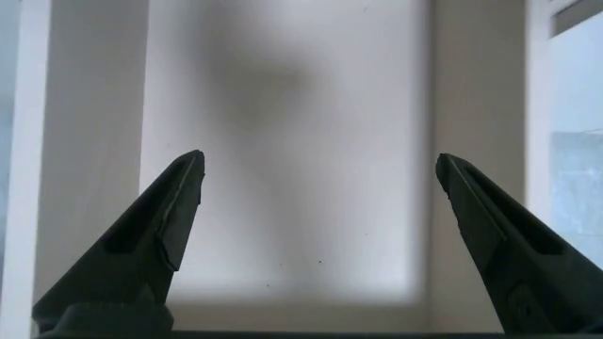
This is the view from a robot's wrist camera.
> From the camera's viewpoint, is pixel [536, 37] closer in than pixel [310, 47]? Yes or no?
Yes.
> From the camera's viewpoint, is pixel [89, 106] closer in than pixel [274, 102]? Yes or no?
Yes.
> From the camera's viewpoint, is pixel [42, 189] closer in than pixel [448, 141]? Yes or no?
Yes.
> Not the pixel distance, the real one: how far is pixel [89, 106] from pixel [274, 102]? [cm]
16.6
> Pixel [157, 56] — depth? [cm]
32.2
